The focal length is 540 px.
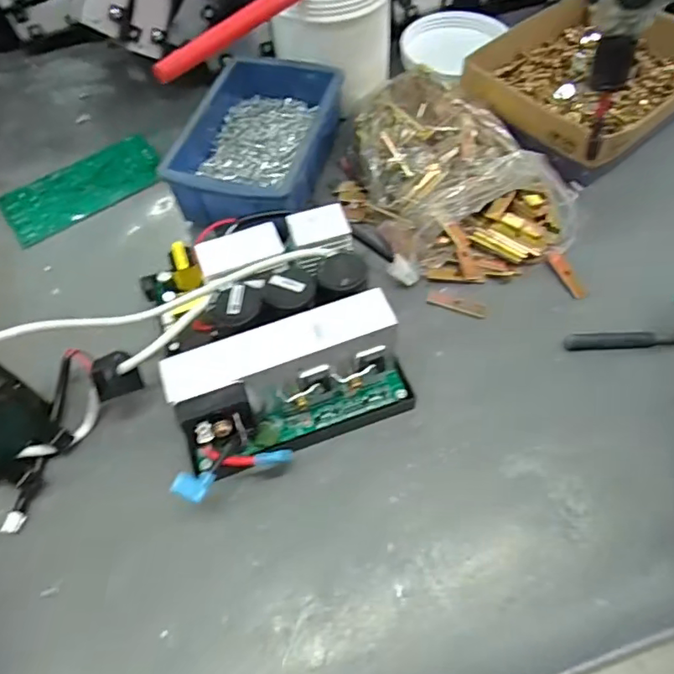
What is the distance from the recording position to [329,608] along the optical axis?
26.7 centimetres

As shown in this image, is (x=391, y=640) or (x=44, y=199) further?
(x=44, y=199)

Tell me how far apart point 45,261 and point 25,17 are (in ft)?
0.93

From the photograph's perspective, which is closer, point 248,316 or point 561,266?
point 248,316

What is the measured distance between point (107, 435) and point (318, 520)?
5.27 inches

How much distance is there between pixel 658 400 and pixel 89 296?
14.51 inches

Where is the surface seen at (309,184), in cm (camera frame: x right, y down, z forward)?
(-2.0, -11.2, 39.7)

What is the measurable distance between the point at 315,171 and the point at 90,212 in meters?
0.17

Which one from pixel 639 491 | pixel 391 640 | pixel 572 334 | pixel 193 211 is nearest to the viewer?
pixel 391 640

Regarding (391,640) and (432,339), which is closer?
(391,640)

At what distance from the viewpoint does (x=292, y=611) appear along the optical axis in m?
0.27

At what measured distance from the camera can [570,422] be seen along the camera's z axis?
12.07 inches

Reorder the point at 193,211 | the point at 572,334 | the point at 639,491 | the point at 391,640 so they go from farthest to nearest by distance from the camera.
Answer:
the point at 193,211
the point at 572,334
the point at 639,491
the point at 391,640

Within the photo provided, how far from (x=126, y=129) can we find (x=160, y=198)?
9.9cm

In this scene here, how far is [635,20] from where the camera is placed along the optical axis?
0.746 ft

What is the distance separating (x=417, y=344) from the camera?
341 mm

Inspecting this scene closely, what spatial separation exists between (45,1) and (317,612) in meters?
0.57

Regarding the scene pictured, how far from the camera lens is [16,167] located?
1.464 ft

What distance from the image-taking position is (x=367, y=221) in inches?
15.55

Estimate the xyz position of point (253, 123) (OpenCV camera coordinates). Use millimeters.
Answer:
(-65, -166, 420)

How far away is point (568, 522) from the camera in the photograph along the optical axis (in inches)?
10.96

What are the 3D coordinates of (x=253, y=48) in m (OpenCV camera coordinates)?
(-0.074, -0.256, 0.479)

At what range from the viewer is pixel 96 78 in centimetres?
51.1
